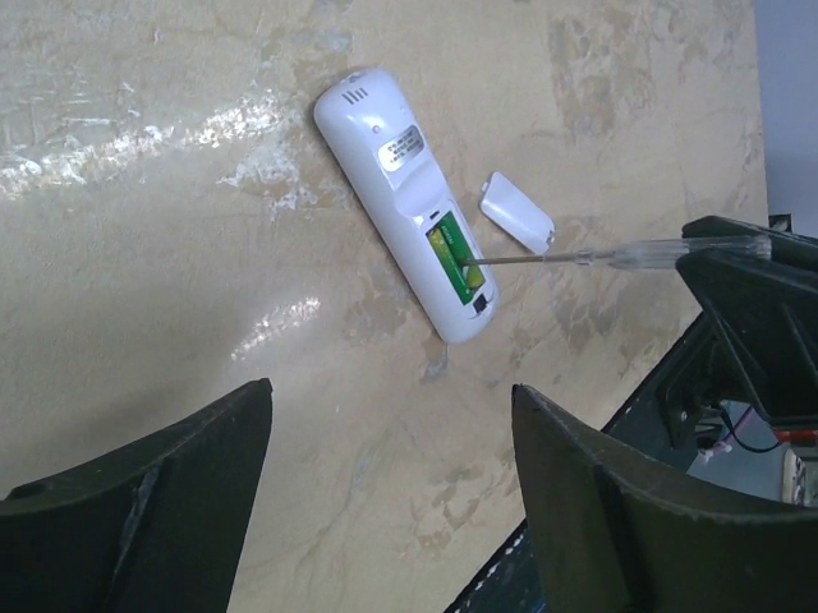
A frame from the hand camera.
Operator: is the thin rod seen at column 639, row 252 too far away for the fingertips if they can only reach 10 inches? (yes/no)
Robot: No.
Operator: The thin rod seen at column 639, row 252 stays put; if you carried the green batteries seen at column 450, row 256 there, would you move it right or left across the image?
Robot: Right.
